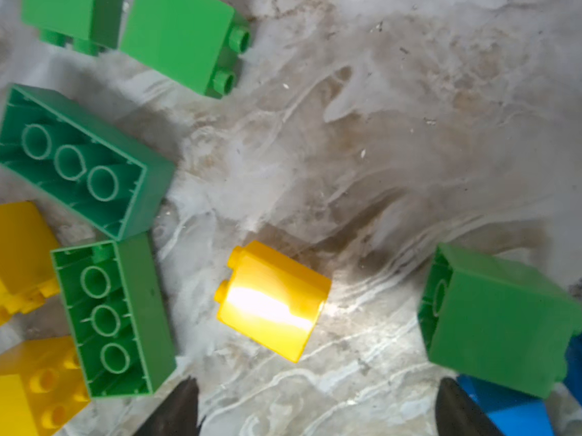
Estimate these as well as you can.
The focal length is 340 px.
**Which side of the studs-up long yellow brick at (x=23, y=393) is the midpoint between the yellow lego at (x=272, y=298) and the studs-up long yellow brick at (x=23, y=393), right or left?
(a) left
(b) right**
b

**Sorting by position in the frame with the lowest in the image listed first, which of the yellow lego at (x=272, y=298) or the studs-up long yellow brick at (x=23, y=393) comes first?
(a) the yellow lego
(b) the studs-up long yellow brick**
b

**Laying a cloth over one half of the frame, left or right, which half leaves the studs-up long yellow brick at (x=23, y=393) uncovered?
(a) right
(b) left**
a

